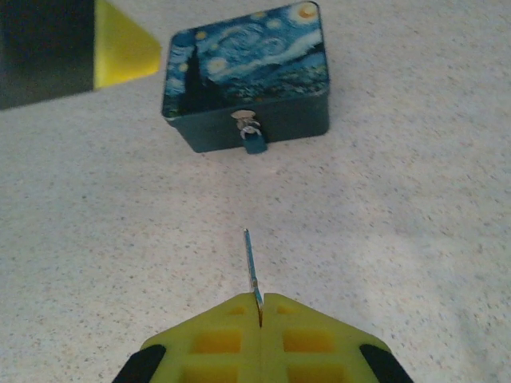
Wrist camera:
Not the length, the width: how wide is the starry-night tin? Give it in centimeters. 17.1 cm.
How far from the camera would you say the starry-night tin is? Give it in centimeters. 31.3 cm.
